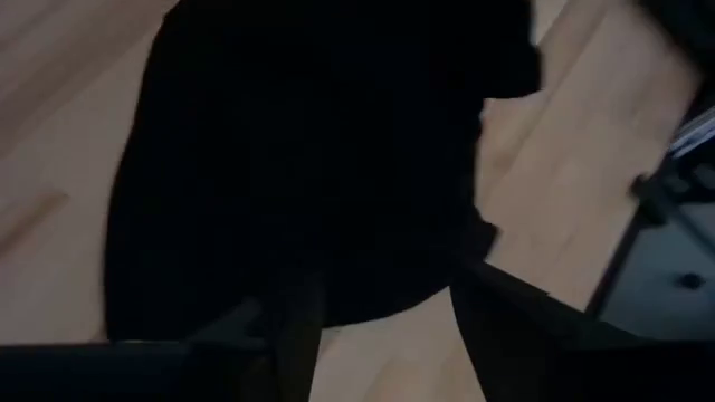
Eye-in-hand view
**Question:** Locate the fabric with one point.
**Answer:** (x=314, y=158)

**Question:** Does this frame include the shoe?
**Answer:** no

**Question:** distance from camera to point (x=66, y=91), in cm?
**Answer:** 24.0

